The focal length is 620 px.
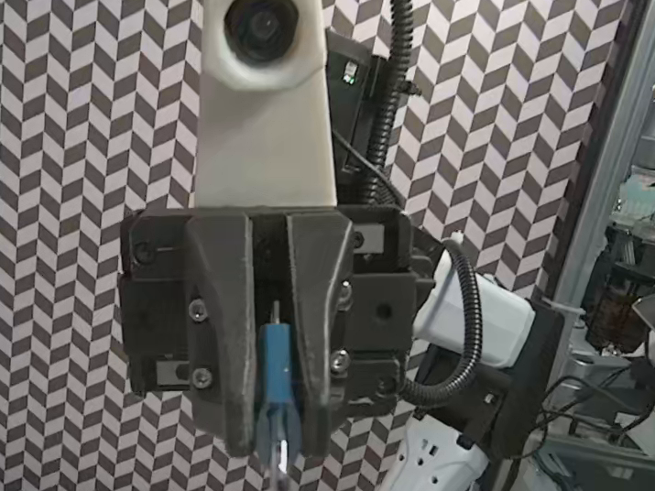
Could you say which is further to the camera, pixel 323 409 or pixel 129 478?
pixel 129 478

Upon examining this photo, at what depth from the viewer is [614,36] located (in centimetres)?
70.2

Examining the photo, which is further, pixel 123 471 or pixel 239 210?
pixel 123 471

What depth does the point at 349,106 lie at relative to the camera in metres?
0.298

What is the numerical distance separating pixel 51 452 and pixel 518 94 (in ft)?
2.339

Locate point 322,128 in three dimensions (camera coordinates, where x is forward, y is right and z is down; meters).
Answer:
(0.203, -0.002, -0.034)

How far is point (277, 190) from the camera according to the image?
0.674 feet

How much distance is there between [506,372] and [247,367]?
1.366 ft

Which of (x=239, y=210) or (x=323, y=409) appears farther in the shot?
(x=239, y=210)

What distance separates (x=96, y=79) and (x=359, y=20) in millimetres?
294

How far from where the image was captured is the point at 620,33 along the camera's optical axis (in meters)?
0.702

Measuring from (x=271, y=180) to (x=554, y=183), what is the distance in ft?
1.945

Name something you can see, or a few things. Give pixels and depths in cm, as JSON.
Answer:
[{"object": "small blue padlock", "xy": [277, 368], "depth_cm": 13.7}]

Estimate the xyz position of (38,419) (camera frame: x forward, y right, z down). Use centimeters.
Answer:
(76.4, -38.3, 22.0)

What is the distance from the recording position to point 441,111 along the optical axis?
70.7cm

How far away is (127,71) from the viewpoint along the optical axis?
0.675 metres

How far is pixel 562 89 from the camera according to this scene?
71.1 centimetres

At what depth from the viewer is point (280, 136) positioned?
7.90 inches
